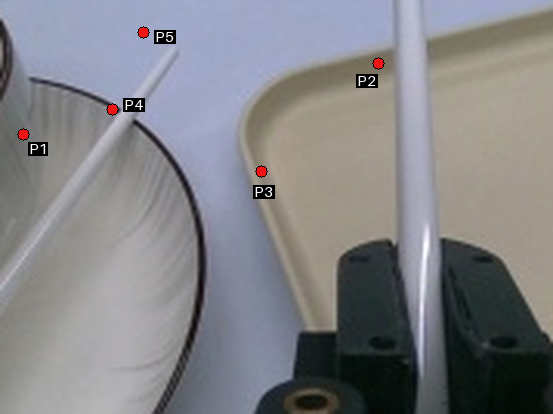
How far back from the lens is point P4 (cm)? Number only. 21.9
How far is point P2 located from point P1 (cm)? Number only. 13.7
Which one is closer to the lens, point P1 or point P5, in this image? point P1
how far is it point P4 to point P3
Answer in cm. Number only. 5.0
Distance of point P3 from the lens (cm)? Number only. 22.9
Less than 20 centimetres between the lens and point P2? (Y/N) N
